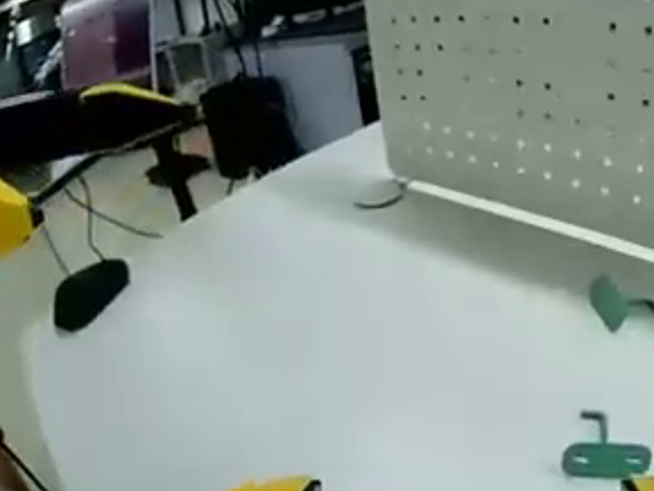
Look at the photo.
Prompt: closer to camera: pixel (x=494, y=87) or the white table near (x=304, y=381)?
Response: the white table near (x=304, y=381)

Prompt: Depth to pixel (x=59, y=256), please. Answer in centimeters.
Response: about 267.3 cm

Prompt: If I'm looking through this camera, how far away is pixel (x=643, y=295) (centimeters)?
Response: about 28.0 cm

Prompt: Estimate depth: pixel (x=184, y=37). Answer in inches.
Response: about 203.8 in

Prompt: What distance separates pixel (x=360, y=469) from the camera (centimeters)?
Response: about 23.6 cm

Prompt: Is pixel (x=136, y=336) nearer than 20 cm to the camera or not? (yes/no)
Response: no

